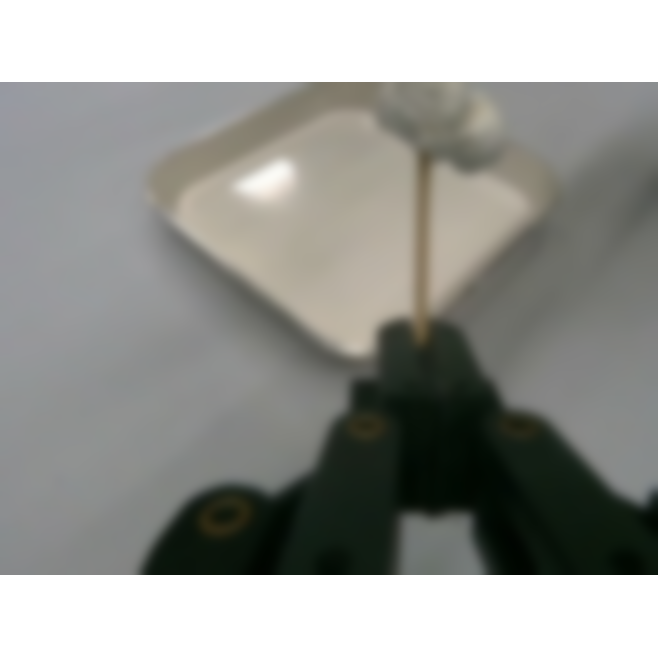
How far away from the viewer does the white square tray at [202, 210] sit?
~21.5 cm.
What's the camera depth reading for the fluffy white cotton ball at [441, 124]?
~9.9 cm.
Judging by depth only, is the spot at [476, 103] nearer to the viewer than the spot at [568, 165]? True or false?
True.
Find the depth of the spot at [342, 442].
~6.9 cm.
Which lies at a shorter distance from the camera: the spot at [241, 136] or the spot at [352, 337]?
The spot at [352, 337].
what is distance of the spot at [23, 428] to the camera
~15.8 cm.
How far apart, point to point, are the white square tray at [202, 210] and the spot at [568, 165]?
~19.7 cm.
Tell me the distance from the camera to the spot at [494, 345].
~17.1 cm.
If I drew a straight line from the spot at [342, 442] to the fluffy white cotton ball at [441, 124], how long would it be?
~7.4 cm.
